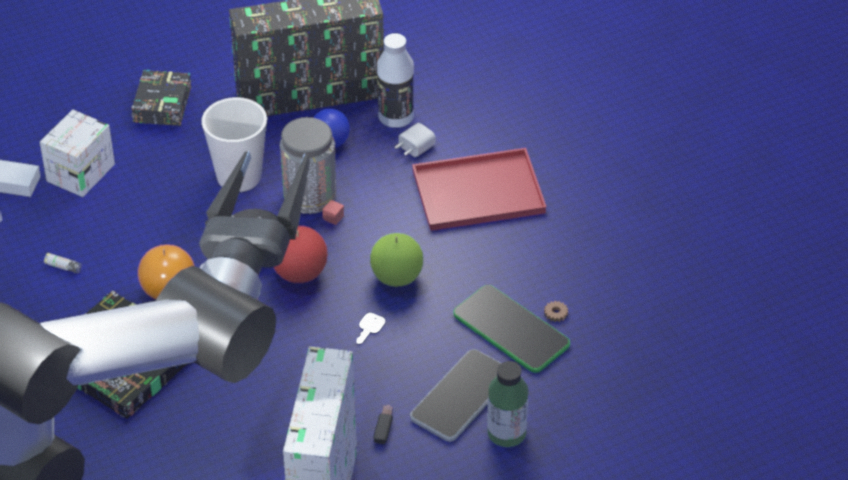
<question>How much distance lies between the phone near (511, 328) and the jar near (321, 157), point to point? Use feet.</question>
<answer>1.2 feet</answer>
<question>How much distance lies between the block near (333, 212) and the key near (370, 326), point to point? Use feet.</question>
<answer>0.7 feet</answer>
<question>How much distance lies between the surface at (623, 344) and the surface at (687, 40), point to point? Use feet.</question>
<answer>2.1 feet</answer>
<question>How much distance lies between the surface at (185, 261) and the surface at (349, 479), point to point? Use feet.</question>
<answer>1.3 feet</answer>
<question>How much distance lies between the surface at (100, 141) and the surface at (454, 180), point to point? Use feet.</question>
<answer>1.6 feet</answer>
